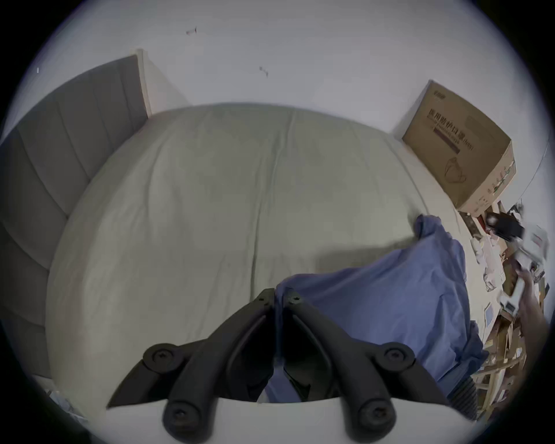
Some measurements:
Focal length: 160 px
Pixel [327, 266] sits 0.243 m from the camera.
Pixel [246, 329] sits 0.065 m from the camera.
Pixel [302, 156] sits 0.403 m from the camera.
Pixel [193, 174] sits 0.316 m from the camera.
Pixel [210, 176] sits 0.318 m from the camera.
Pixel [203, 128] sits 0.447 m from the camera.
